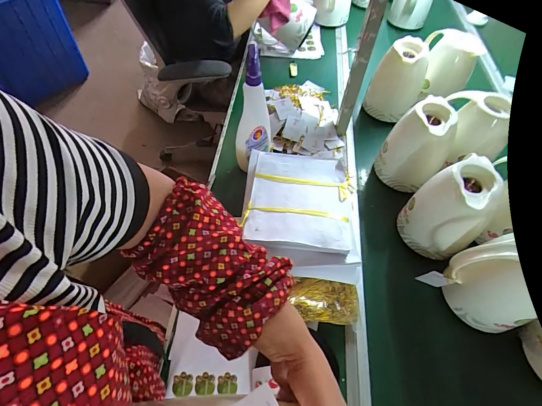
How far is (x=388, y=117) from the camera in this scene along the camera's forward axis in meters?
0.84

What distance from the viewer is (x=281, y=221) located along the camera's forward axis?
55.0cm

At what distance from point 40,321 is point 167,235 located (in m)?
0.14

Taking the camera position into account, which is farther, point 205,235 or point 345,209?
point 345,209

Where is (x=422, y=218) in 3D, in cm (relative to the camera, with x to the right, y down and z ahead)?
(30.2, 3.1, 61.4)

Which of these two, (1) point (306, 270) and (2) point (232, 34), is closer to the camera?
(1) point (306, 270)

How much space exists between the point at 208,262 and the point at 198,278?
0.02 metres

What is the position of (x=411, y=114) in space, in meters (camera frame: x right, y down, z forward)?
(0.298, -0.189, 0.657)

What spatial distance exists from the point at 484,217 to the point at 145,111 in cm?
137.9

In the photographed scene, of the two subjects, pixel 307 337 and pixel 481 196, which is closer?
pixel 307 337

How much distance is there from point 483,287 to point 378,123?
486 millimetres

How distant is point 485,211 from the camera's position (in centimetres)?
53.8

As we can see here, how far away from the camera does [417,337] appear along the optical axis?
72.9 centimetres

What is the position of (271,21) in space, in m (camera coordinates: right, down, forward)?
(0.000, -0.421, 0.716)

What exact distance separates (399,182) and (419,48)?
12.99 inches

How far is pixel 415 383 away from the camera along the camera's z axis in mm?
704

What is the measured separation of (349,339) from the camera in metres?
0.57

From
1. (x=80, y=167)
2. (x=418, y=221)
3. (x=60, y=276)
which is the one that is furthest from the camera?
(x=418, y=221)

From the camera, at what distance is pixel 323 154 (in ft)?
2.59

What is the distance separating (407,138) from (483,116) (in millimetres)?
185

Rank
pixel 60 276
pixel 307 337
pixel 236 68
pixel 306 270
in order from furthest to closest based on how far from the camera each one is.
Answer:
pixel 236 68 > pixel 306 270 > pixel 307 337 > pixel 60 276

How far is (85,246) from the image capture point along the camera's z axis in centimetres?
24.2

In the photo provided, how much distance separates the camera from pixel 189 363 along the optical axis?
552 mm
